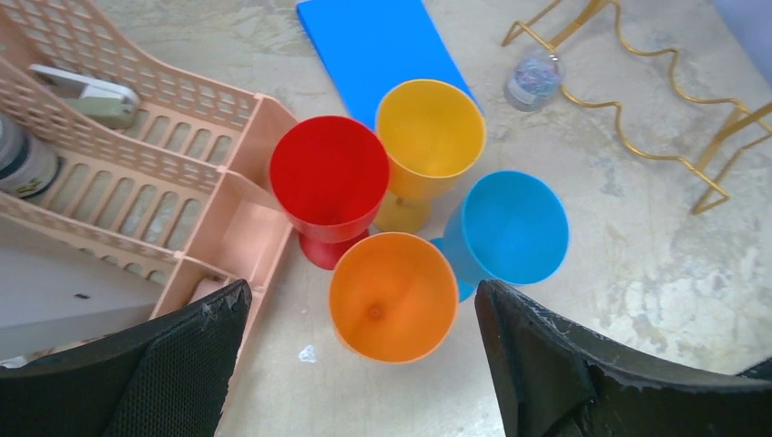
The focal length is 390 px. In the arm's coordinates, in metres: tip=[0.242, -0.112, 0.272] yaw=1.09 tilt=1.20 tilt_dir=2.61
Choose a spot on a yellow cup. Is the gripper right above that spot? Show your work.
Yellow cup: at (430, 122)
Spot straight below the gripper: (353, 326)
Gap right in the image ≈ 0.060 m
Gap up in the image ≈ 0.175 m
Image right, in the arm's axes = (cos(yaw), sin(yaw)) = (cos(1.09), sin(1.09)) = (0.462, 0.887)
Image up, in the arm's axes = (-sin(yaw), cos(yaw)) = (-0.887, 0.462)
Move = gap right · image right + gap up · image up = 0.060 · (0.462, 0.887) + 0.175 · (-0.887, 0.462) = (-0.128, 0.134) m
New position = tip + move = (0.242, -0.112) + (-0.128, 0.134) = (0.114, 0.022) m
Length of the move = √((-0.128)² + 0.134²) = 0.185 m
Lined up (within 0.02 m)? 0.185 ≥ 0.02, so no
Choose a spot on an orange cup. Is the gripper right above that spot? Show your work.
Orange cup: at (392, 287)
Spot straight below the gripper: (353, 326)
Gap right in the image ≈ 0.033 m
Gap up in the image ≈ 0.038 m
Image right, in the arm's axes = (cos(yaw), sin(yaw)) = (cos(1.09), sin(1.09)) = (0.462, 0.887)
Image up, in the arm's axes = (-sin(yaw), cos(yaw)) = (-0.887, 0.462)
Move = gap right · image right + gap up · image up = 0.033 · (0.462, 0.887) + 0.038 · (-0.887, 0.462) = (-0.018, 0.047) m
New position = tip + move = (0.242, -0.112) + (-0.018, 0.047) = (0.224, -0.065) m
Length of the move = √((-0.018)² + 0.047²) = 0.050 m
Lined up (within 0.02 m)? 0.050 ≥ 0.02, so no
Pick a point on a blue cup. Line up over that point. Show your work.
Blue cup: at (502, 243)
Spot straight below the gripper: (353, 326)
Gap right in the image ≈ 0.131 m
Gap up in the image ≈ 0.077 m
Image right, in the arm's axes = (cos(yaw), sin(yaw)) = (cos(1.09), sin(1.09)) = (0.462, 0.887)
Image up, in the arm's axes = (-sin(yaw), cos(yaw)) = (-0.887, 0.462)
Move = gap right · image right + gap up · image up = 0.131 · (0.462, 0.887) + 0.077 · (-0.887, 0.462) = (-0.008, 0.152) m
New position = tip + move = (0.242, -0.112) + (-0.008, 0.152) = (0.234, 0.040) m
Length of the move = √((-0.008)² + 0.152²) = 0.152 m
Already lined up (within 0.02 m)? 0.152 ≥ 0.02, so no
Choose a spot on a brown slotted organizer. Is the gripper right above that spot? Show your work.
Brown slotted organizer: at (159, 200)
Spot straight below the gripper: (353, 326)
Gap right in the image ≈ -0.200 m
Gap up in the image ≈ 0.134 m
Image right, in the arm's axes = (cos(yaw), sin(yaw)) = (cos(1.09), sin(1.09)) = (0.462, 0.887)
Image up, in the arm's axes = (-sin(yaw), cos(yaw)) = (-0.887, 0.462)
Move = gap right · image right + gap up · image up = -0.200 · (0.462, 0.887) + 0.134 · (-0.887, 0.462) = (-0.211, -0.115) m
New position = tip + move = (0.242, -0.112) + (-0.211, -0.115) = (0.031, -0.227) m
Length of the move = √((-0.211)² + (-0.115)²) = 0.240 m
Lined up (within 0.02 m)? 0.240 ≥ 0.02, so no
